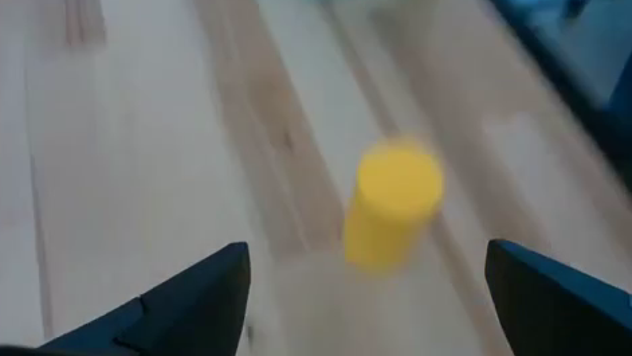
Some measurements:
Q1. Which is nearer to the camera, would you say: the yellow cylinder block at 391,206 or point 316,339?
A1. The yellow cylinder block at 391,206.

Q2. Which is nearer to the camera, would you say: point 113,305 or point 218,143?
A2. Point 113,305.

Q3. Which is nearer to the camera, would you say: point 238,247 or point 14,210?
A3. Point 238,247.

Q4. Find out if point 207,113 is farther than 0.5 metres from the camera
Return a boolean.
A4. False

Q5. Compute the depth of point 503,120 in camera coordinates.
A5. Around 0.238 metres.

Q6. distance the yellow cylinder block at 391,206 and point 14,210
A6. Around 0.172 metres.

